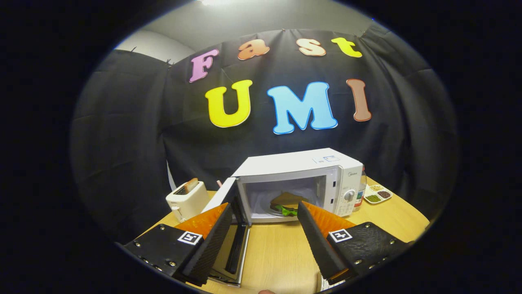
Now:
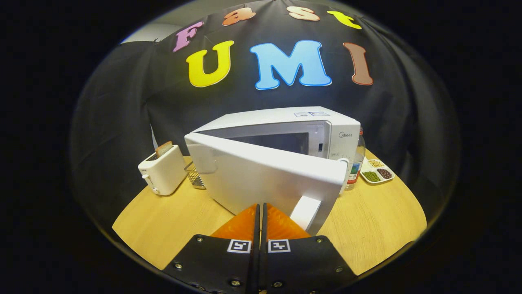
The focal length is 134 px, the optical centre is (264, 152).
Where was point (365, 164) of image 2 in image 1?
[367, 190]
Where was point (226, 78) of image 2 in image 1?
[246, 120]
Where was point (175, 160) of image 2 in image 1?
[202, 194]
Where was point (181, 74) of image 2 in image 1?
[200, 110]
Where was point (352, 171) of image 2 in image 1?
[358, 197]
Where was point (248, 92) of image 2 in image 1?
[267, 134]
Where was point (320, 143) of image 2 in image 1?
[334, 181]
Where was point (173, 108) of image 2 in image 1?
[193, 143]
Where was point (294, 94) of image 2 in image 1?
[306, 137]
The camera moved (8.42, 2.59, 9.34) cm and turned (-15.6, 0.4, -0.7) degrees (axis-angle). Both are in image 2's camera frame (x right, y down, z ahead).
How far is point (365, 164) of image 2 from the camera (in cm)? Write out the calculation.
Same point in image 1: (367, 190)
Lens distortion: too large to triangulate
Estimated depth ≈ 42.0 cm
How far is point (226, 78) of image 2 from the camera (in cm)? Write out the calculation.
Same point in image 1: (246, 120)
Lens distortion: too large to triangulate
Estimated depth ≈ 53.8 cm
